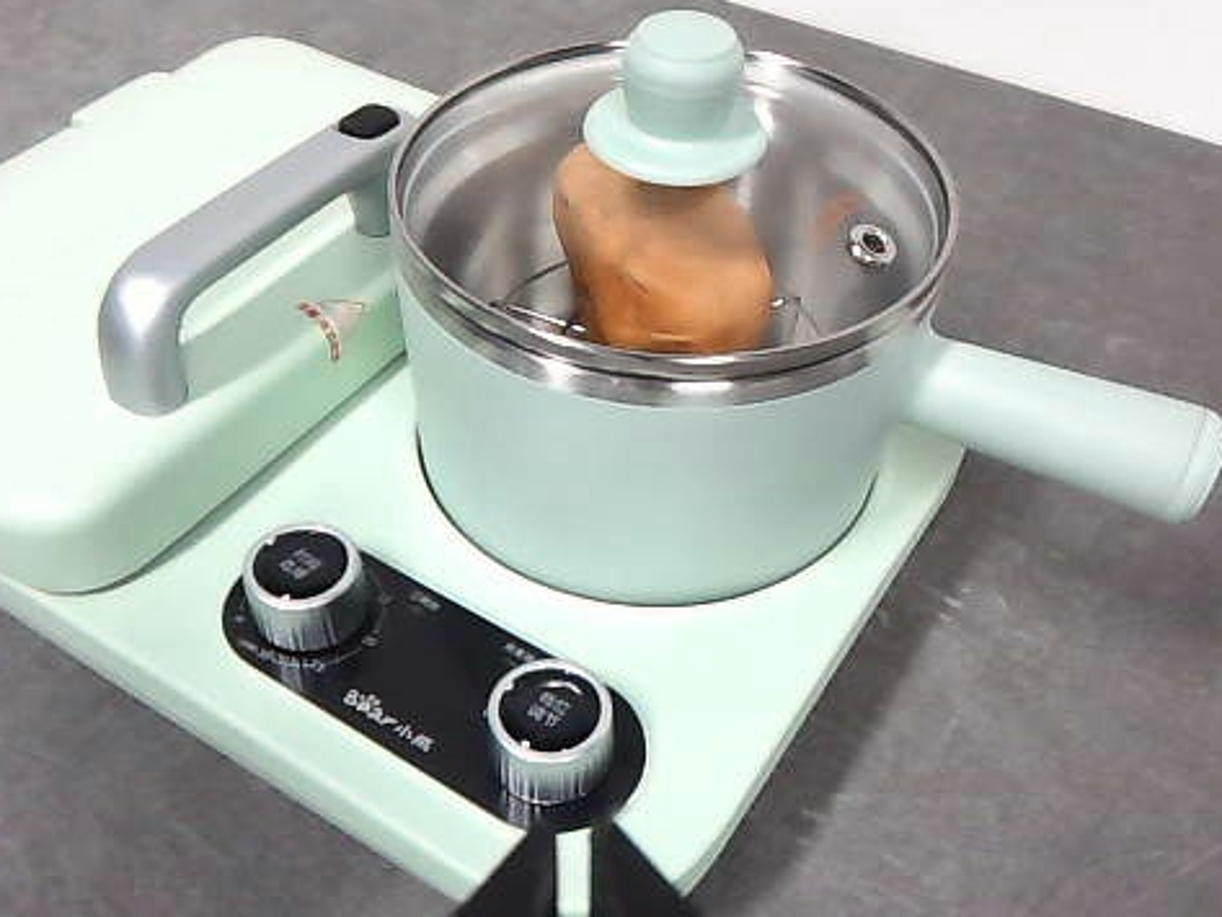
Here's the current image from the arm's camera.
Operator: teleop here, will the handle fit between the pads at 7 centimeters open? Return JSON.
Robot: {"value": true}
Operator: Need depth of the steamer from the camera. Report lengths in centimeters. Return JSON.
Robot: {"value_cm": 30.6}
Operator: distance between the potato near (662, 254) and the steamer near (626, 471) in centimeters? Return JSON.
Robot: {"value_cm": 6.7}
